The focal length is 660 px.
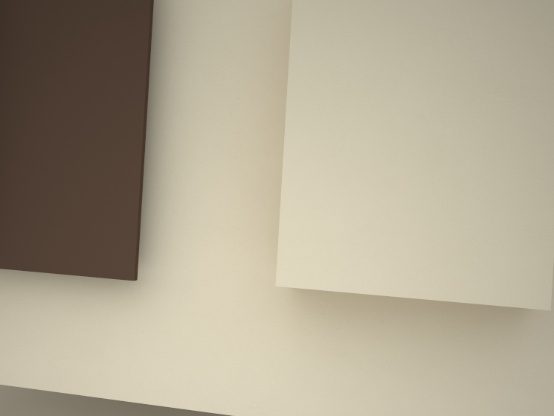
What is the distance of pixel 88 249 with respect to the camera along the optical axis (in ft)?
9.91

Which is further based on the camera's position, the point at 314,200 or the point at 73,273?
the point at 73,273

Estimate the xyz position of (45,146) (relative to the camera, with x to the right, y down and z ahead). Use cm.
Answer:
(-109, -29, 306)

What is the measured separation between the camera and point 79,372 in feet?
10.4

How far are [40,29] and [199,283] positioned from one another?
1423mm

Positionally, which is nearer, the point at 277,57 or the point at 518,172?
the point at 518,172

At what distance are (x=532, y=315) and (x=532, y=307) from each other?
295mm

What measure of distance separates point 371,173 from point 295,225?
37 centimetres

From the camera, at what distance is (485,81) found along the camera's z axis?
2583 millimetres

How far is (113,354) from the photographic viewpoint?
3136mm

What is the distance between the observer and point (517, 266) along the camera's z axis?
2.56 m

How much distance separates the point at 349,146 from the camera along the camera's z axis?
105 inches

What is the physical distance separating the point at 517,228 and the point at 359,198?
61cm

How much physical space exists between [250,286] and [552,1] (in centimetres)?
170

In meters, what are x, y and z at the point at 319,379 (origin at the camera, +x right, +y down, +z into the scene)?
(0.19, 0.77, 2.97)

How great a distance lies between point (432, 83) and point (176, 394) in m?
1.80

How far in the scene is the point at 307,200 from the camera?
2.70 meters

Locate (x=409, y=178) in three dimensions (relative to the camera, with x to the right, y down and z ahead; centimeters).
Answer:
(52, -12, 263)

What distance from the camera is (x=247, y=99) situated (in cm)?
303

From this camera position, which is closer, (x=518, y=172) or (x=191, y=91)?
(x=518, y=172)

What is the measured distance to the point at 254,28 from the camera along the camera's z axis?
9.92 feet
